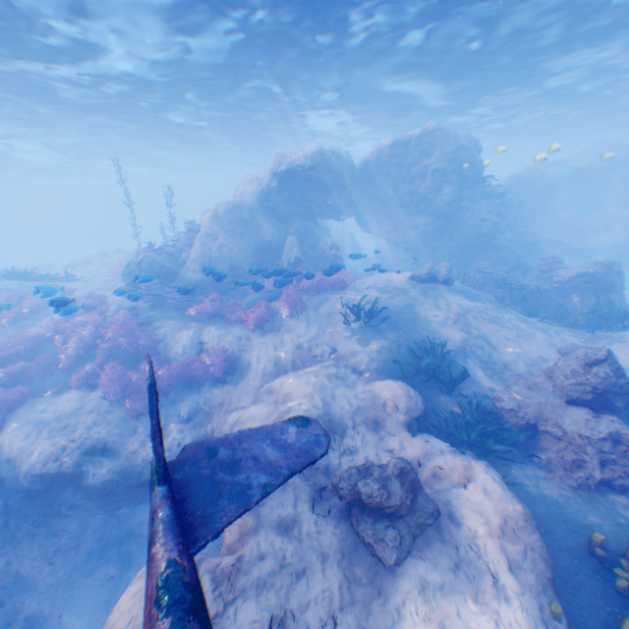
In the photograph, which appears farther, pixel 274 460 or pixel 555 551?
pixel 555 551

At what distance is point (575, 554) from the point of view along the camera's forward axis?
5215 millimetres

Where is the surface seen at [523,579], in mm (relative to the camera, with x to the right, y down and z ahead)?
(2846, 3609, 4285)

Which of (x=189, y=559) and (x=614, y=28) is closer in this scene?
(x=189, y=559)

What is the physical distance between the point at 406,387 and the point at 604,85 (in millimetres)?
27808

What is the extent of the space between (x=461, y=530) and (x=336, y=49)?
18752mm

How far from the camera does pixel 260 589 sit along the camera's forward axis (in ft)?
14.0

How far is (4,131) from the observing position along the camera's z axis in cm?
2505

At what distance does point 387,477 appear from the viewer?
521 centimetres

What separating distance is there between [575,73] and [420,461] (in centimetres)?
2556

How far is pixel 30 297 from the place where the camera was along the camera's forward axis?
17.0m

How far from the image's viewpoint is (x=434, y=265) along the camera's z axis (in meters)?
15.1

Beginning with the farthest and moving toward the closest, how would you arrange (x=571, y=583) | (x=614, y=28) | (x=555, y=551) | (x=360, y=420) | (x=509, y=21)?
1. (x=614, y=28)
2. (x=509, y=21)
3. (x=360, y=420)
4. (x=555, y=551)
5. (x=571, y=583)

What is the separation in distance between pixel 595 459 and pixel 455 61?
19.4m

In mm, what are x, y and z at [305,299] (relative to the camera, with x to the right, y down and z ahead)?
(-407, -664, 13703)

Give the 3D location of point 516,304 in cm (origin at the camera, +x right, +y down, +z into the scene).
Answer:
(983, -50, 1531)

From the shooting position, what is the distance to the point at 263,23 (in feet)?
40.9

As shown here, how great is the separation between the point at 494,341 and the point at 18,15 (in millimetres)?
20591

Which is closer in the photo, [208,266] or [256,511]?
[256,511]

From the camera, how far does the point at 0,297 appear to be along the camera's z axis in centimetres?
1568

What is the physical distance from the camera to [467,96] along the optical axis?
73.5 feet

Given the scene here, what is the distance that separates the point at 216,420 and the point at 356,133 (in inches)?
1237

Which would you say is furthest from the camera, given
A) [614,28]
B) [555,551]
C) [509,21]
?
[614,28]
